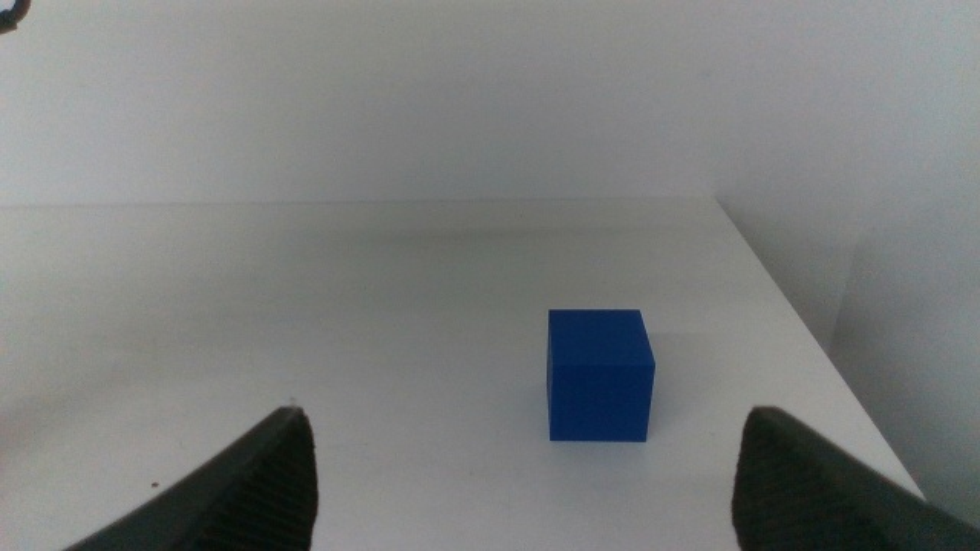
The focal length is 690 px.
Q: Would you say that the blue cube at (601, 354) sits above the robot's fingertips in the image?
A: Yes
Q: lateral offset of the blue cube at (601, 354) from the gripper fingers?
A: Right by 46 millimeters
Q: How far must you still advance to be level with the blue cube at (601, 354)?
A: Roughly 201 millimeters
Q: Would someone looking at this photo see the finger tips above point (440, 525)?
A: Yes
